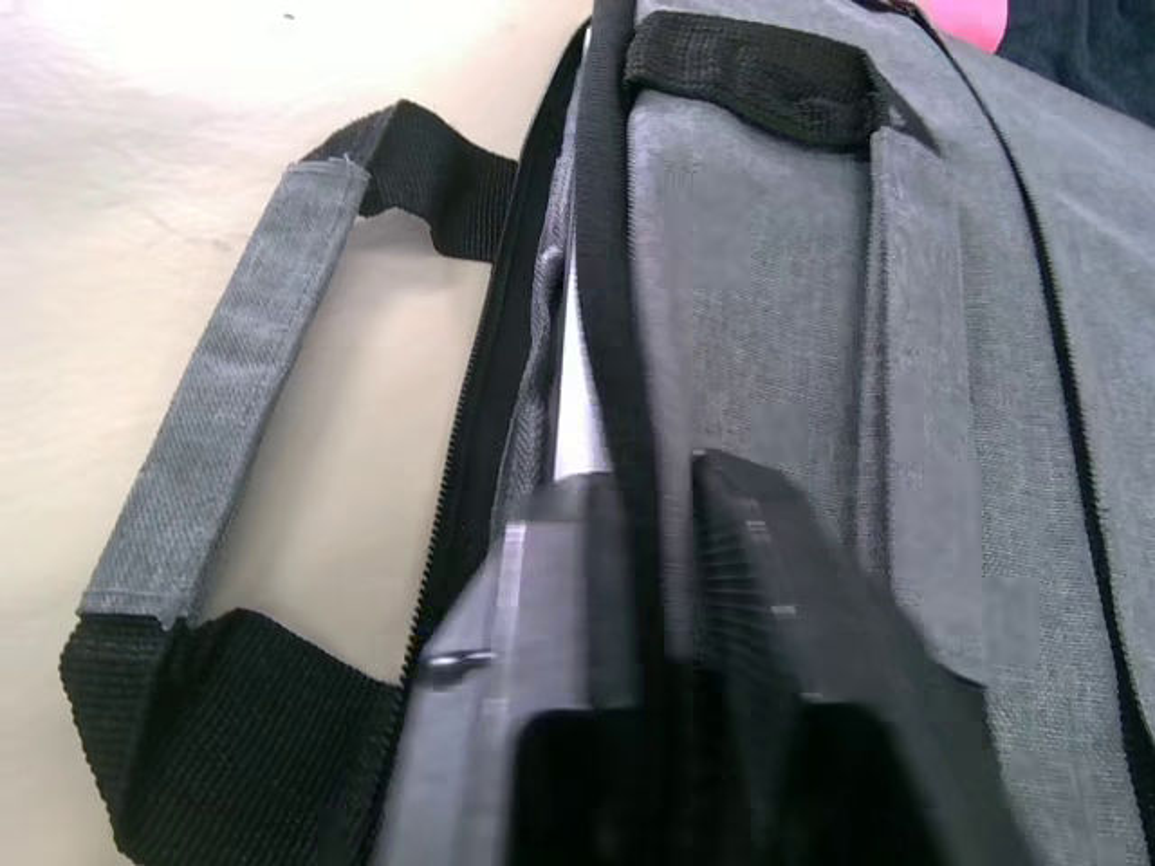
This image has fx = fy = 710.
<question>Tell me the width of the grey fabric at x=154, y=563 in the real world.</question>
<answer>15 millimetres.</answer>
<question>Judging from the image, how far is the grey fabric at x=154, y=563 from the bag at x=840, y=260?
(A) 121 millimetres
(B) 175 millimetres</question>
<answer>A</answer>
